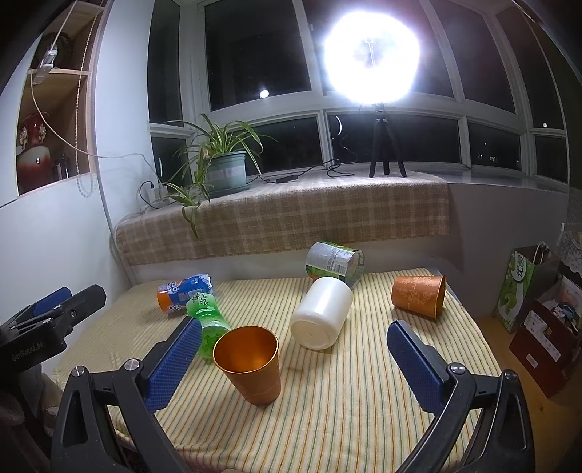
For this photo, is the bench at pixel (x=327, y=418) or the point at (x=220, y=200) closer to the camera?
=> The bench at pixel (x=327, y=418)
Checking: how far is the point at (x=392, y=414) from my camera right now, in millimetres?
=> 178 millimetres
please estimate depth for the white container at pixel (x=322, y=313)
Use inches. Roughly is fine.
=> 11 inches
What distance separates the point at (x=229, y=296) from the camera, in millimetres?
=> 453 millimetres
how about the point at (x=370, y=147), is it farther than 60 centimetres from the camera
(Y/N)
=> Y
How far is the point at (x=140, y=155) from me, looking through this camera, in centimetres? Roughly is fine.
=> 66 centimetres
